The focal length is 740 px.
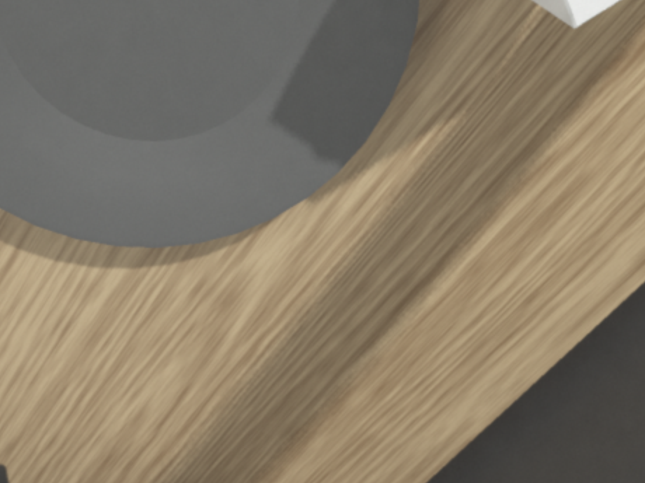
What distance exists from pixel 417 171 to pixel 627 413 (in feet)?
0.660

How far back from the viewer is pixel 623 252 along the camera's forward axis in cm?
41.6

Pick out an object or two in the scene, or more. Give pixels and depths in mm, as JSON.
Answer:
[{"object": "plate", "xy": [136, 52], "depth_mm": 292}]

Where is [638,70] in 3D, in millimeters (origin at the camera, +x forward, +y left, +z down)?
(352, -145, -79)

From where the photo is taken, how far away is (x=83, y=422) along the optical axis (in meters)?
0.406

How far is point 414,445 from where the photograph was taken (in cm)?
47.6

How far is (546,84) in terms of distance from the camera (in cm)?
34.6

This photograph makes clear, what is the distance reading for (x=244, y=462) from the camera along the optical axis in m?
0.452

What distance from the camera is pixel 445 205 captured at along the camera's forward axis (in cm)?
37.2

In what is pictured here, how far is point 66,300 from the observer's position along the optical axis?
35.7 cm

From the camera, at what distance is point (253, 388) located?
418 mm

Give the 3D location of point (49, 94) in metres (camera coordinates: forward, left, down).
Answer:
(0.294, 0.111, -0.060)
